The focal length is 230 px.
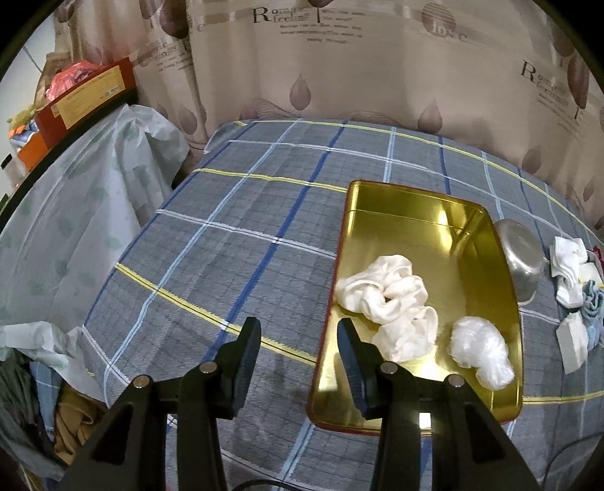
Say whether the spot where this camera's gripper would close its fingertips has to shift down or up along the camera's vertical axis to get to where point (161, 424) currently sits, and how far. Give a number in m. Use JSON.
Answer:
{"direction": "down", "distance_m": 0.024}

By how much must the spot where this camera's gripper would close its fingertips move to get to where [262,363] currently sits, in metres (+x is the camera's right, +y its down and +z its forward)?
(-0.030, 0.054, 0.052)

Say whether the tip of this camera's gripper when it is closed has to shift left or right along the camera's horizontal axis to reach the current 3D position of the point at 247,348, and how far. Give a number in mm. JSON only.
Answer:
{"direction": "left", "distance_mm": 21}

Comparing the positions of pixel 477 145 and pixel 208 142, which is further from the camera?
pixel 208 142

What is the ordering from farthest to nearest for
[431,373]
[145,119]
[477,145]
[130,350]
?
[145,119]
[477,145]
[130,350]
[431,373]

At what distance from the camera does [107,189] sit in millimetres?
492

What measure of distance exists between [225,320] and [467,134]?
0.544 m

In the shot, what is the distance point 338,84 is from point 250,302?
0.450m

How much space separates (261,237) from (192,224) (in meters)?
0.105

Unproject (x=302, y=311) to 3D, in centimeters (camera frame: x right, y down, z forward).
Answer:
(0.4, 4.7, 20.9)

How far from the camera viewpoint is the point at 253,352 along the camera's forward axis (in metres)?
0.101

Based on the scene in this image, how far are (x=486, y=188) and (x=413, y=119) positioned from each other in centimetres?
20.0

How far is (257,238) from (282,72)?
1.338 feet

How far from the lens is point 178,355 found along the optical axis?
0.188 meters

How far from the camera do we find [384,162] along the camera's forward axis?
337mm

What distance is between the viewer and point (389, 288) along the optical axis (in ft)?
0.613

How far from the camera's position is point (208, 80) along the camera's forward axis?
1.192 ft

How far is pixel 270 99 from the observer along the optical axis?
458 millimetres

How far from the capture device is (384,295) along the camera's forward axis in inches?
7.40

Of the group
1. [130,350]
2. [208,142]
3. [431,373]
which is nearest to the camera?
[431,373]

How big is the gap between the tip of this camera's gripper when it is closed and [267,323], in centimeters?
8.2

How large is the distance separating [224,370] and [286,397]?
115 mm

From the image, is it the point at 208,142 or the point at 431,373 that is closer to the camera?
the point at 431,373

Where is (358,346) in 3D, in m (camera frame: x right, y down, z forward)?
(0.026, 0.037, 0.092)

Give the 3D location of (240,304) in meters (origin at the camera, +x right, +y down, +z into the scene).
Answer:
(-0.056, 0.042, 0.217)

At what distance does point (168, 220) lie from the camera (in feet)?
0.986

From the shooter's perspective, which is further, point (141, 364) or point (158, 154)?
point (158, 154)
